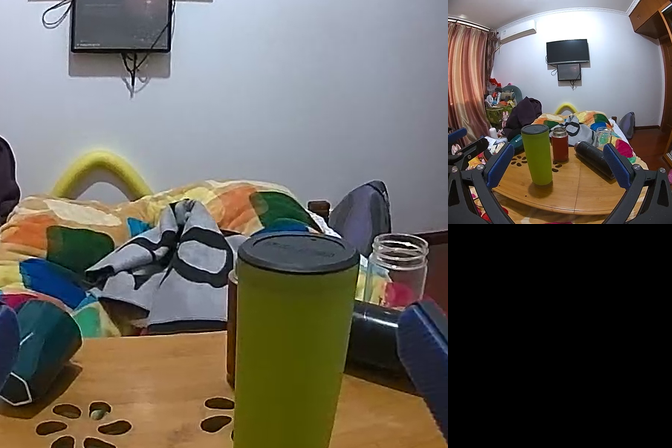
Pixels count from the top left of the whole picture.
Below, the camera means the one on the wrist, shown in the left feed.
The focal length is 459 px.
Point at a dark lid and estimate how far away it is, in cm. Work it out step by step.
Position in the image: (298, 254)
Endpoints: (238, 253), (357, 253)
Size in the image = 357 - 238 = 119 px
True size ≈ 6.3 cm
Distance from the camera = focal length * true size / size in the image = 459 * 6.3 / 119 = 24.3 cm
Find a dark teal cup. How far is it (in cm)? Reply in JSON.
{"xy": [43, 352], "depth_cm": 35.7}
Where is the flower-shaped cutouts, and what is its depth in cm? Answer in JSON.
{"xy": [84, 434], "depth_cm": 31.8}
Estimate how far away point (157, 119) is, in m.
1.934
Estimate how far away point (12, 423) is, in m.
0.319
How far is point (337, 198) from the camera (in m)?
2.205
